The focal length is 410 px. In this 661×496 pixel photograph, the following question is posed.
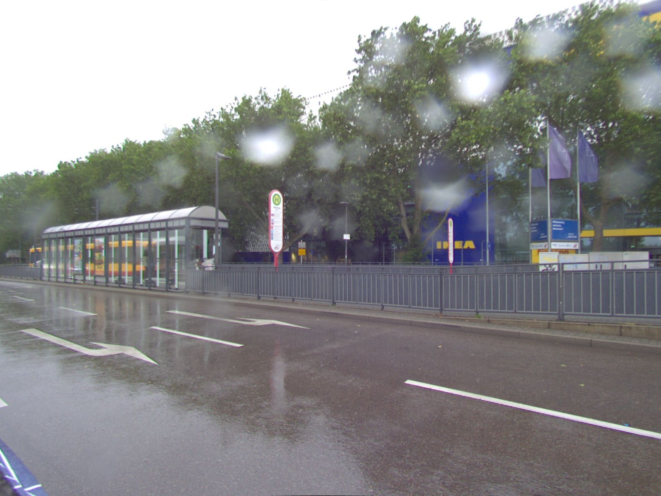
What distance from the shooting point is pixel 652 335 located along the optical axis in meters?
6.05

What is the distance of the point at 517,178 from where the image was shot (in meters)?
36.7

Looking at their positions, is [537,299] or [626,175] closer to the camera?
[537,299]

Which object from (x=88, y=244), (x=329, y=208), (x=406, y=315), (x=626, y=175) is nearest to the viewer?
(x=406, y=315)

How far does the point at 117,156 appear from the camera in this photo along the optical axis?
59.0 meters

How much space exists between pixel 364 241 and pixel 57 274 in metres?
40.5

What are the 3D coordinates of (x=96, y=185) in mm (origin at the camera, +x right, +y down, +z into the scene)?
(-32774, -8425, 57254)

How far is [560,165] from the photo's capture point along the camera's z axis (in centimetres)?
2894

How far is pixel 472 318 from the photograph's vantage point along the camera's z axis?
307 inches

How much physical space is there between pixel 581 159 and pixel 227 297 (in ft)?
94.9

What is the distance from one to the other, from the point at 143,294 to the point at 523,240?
1979 inches

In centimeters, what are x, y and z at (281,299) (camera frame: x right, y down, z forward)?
(-138, 142, 1160)

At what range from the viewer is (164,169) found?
4288 centimetres

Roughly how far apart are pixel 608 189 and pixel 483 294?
31.9 metres

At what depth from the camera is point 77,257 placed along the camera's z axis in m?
21.3

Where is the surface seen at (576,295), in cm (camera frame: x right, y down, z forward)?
(405, 75, 682)

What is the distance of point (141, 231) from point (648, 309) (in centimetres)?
1657

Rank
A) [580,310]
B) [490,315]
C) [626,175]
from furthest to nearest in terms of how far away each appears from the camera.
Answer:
[626,175]
[490,315]
[580,310]

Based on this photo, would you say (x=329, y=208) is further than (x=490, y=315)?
Yes

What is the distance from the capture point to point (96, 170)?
61115 millimetres

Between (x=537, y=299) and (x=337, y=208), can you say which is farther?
(x=337, y=208)

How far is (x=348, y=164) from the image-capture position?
30.8 m

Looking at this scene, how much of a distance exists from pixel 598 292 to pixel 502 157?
23.4 meters
